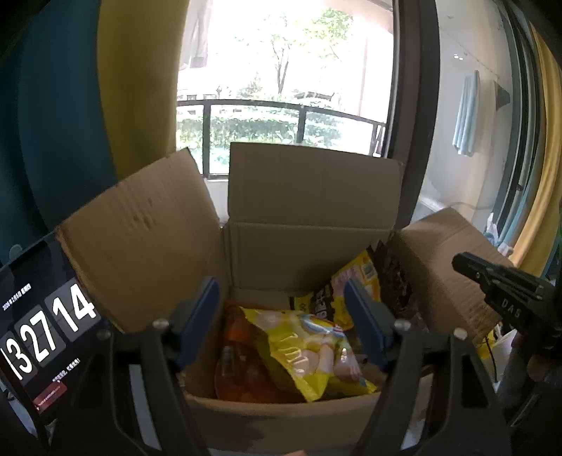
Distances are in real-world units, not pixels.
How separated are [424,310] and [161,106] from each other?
0.371 meters

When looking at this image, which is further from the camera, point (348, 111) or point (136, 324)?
point (348, 111)

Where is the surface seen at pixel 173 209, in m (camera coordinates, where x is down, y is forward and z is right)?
(-0.015, 0.168, -0.091)

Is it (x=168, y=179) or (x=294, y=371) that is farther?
(x=168, y=179)

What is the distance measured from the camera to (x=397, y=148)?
1.017ft

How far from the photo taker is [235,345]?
19.9cm

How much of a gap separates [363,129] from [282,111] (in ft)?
2.616

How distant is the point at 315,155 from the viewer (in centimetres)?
27.9

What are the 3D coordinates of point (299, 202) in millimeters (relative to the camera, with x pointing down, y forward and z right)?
(-34, 295, 28)

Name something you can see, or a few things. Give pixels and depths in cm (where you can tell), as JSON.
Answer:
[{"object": "dark brown bag", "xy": [397, 280], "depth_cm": 26.5}, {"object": "orange packet", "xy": [239, 365], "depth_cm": 18.2}, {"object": "tablet clock", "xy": [42, 322]}, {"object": "open cardboard box", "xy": [309, 253], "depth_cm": 31.9}, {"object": "yellow marshmallow bag", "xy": [309, 354], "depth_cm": 14.5}]

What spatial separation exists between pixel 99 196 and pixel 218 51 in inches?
67.08

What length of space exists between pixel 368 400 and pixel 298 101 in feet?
6.022

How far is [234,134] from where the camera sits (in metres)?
1.523

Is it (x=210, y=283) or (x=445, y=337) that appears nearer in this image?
(x=445, y=337)

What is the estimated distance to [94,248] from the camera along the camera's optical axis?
0.251ft

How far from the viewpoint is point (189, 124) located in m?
1.384

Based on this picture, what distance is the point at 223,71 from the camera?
1.252 metres

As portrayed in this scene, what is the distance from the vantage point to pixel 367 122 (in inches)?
68.52
